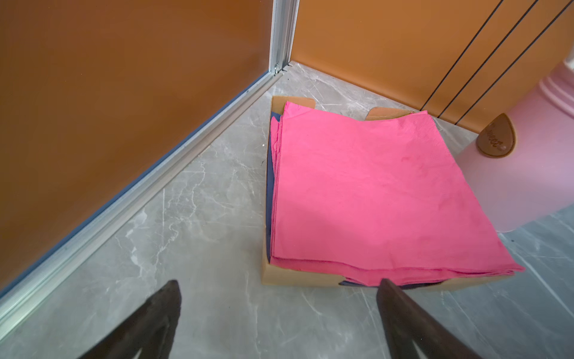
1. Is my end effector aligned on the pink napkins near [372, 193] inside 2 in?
No.
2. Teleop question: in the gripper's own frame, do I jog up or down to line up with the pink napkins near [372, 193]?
Move the gripper down.
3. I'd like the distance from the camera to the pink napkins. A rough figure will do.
Maybe 8 in.
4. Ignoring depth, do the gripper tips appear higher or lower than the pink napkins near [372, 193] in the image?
The gripper tips are lower in the image.
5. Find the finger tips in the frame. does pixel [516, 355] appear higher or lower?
Pixel [516, 355] is lower in the frame.
